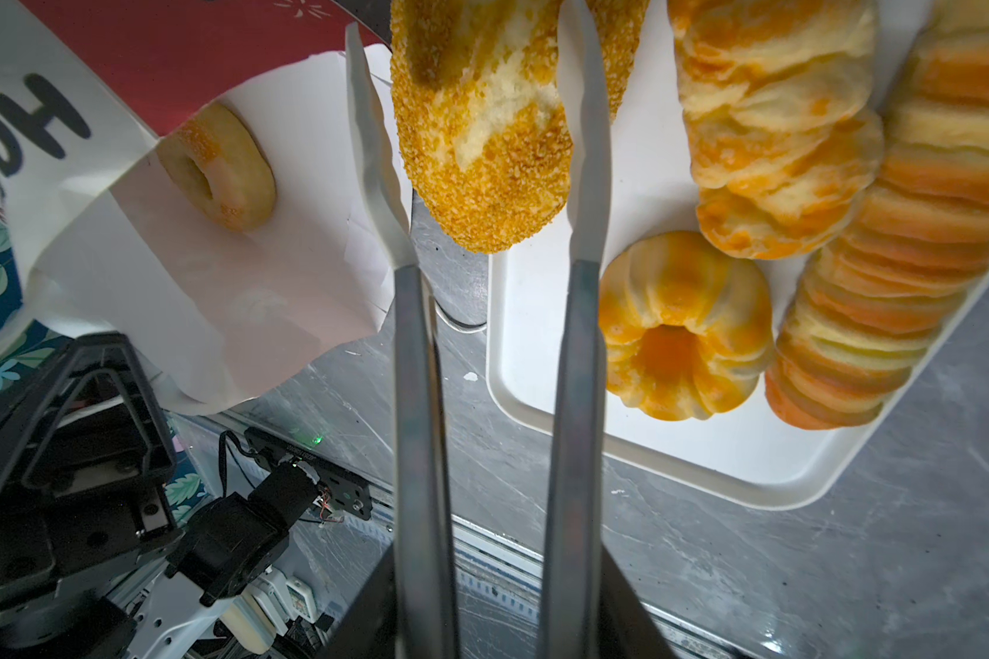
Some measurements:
If this photo were flipped top-to-bottom, on which side would the seeded bagel appear, left or right?
Answer: left
By the rule that equal-sized things look smaller with distance, which of two equal-sized objects at these positions would seem largest, the seeded loaf or the seeded bagel?
Answer: the seeded loaf
A person stands opposite the camera, facing it. Is 'reach left from the seeded bagel' the right advice for getting the seeded loaf?
Answer: yes
If the seeded bagel and the seeded loaf swapped places, would the seeded bagel end up closer to the camera than it is now?
Answer: yes
